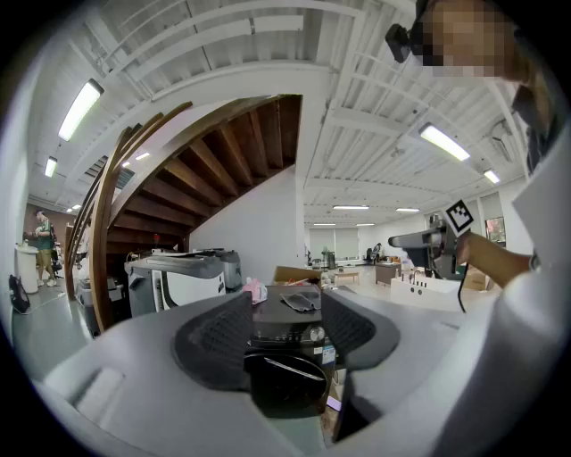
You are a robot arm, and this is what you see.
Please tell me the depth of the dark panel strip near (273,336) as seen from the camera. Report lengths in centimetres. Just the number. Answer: 47.7
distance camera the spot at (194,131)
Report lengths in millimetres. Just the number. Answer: 775
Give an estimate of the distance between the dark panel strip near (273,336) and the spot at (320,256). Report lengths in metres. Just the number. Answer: 4.723
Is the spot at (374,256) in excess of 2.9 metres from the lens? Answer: Yes
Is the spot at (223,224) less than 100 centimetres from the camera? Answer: No
